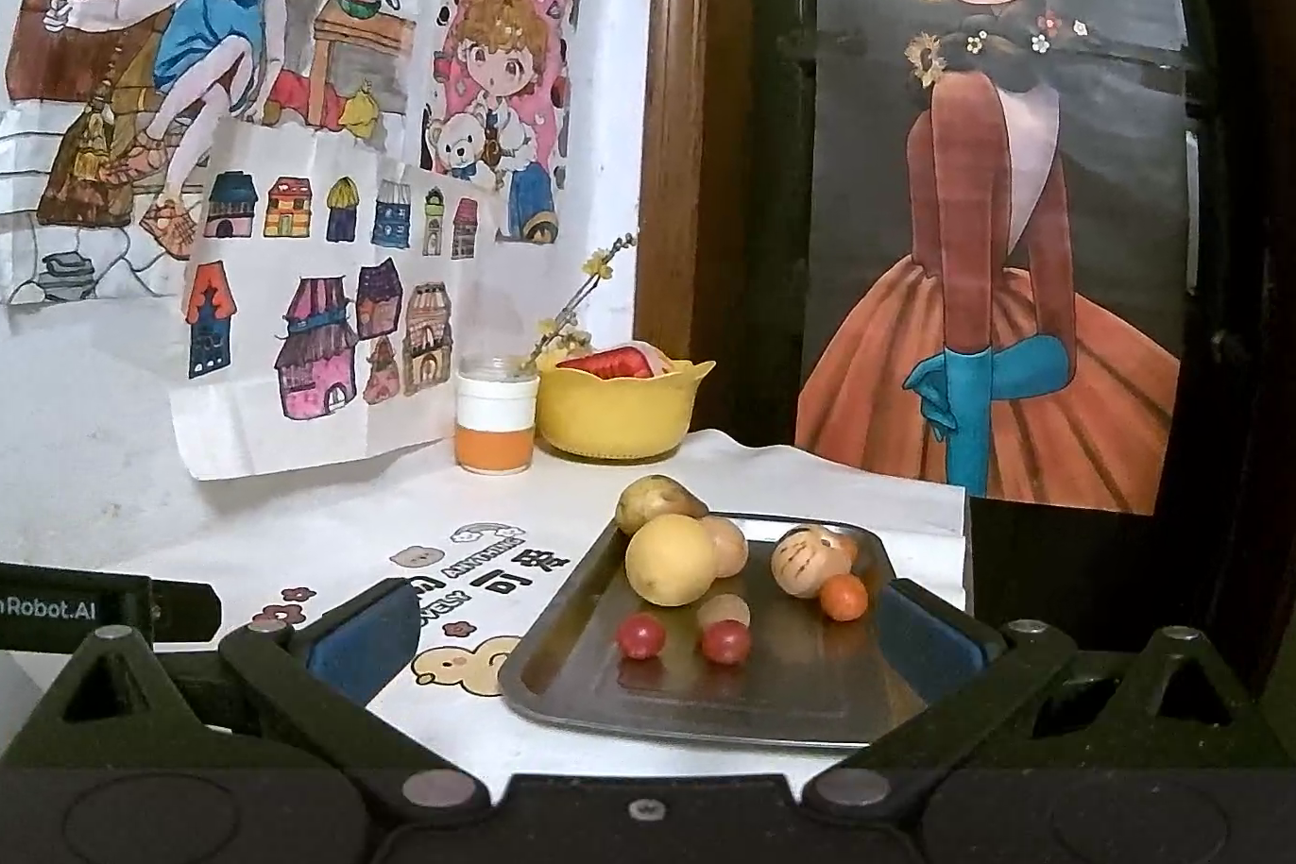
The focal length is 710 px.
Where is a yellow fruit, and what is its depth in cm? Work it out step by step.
Position in the image: (668, 558)
Opposite edges: (670, 514), (670, 606)
Size in the image = 606 − 514 = 92 px
Real size ≈ 5.6 cm
Distance from the camera = focal length × real size ÷ size in the image = 710 × 5.6 ÷ 92 = 43.2 cm
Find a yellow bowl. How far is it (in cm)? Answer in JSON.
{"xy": [584, 414], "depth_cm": 71.5}
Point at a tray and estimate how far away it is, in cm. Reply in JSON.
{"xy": [815, 682], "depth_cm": 33.4}
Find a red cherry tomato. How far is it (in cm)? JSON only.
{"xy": [641, 635], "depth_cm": 35.5}
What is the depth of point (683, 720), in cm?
29.3
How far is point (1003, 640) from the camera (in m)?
0.086
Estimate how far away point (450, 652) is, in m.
0.345
